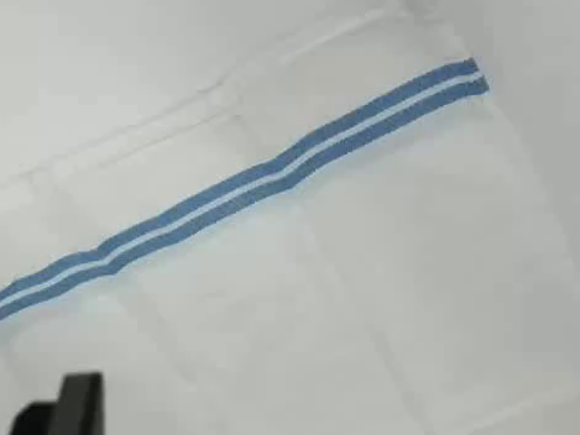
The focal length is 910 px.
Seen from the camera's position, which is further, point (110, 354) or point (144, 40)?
point (110, 354)

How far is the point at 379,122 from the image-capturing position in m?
0.58

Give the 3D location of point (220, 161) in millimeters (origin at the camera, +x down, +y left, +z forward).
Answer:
(-36, 46, 593)

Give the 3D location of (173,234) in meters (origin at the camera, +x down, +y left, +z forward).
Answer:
(0.011, 0.080, 0.617)

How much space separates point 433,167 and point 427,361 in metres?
0.15

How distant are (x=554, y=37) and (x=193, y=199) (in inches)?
9.36

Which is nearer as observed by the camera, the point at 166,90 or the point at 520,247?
the point at 166,90

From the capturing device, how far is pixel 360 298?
64.2cm

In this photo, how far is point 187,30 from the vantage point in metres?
0.55

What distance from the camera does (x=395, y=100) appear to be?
577 mm

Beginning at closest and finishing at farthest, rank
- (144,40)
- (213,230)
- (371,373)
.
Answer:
(144,40)
(213,230)
(371,373)

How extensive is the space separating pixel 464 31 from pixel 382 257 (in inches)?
6.17

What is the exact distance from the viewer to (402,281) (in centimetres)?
63.6

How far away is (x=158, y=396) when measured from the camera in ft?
2.22

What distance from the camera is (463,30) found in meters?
0.56

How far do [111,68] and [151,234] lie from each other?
0.383 ft

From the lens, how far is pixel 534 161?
1.950ft

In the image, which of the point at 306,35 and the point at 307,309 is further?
the point at 307,309

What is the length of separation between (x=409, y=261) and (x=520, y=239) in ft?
0.23

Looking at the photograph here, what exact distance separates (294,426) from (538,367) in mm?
182

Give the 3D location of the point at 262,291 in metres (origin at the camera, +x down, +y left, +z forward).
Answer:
(0.052, 0.020, 0.639)

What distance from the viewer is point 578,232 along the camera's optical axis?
618 mm

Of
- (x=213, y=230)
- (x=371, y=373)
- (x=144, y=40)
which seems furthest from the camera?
(x=371, y=373)
